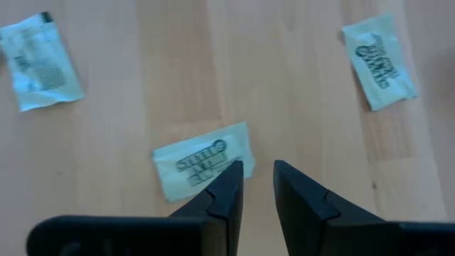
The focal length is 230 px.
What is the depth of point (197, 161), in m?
0.146
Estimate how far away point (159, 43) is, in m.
0.152
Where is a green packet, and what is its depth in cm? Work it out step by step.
Location: (373, 48)
Edge pixels: (365, 20), (392, 102)
Span in the image = sqrt((392 - 365)^2 + (102 - 20)^2) = 86 px
True span ≈ 6.1 cm
Distance from the camera = focal length * true span / span in the image = 230 * 6.1 / 86 = 16.3 cm
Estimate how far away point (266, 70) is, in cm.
15.4
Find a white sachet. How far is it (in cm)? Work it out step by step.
Location: (43, 75)
Edge pixels: (11, 71), (66, 54)
Span in the image = sqrt((66 - 11)^2 + (71 - 54)^2) = 58 px
True span ≈ 3.4 cm
Distance from the camera = focal length * true span / span in the image = 230 * 3.4 / 58 = 13.5 cm
